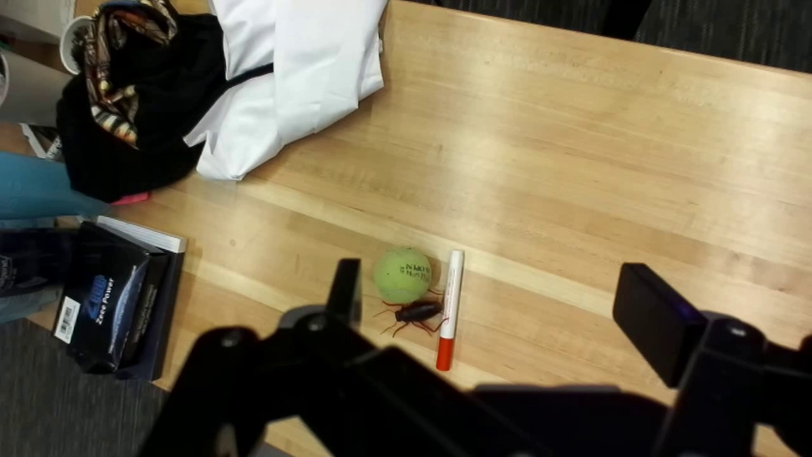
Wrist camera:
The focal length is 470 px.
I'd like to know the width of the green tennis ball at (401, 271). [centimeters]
6.3

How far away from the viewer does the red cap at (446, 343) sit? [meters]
0.526

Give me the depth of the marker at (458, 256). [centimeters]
52.5

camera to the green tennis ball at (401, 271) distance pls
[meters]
0.493

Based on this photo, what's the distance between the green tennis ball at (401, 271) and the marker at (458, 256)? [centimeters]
7.3

